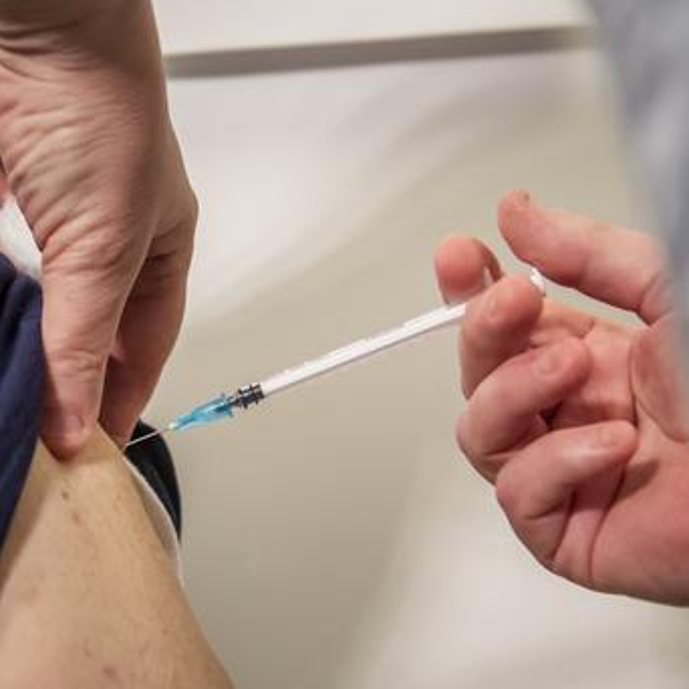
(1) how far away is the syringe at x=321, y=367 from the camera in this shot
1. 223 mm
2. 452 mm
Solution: 2
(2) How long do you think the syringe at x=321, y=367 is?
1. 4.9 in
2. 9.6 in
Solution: 1
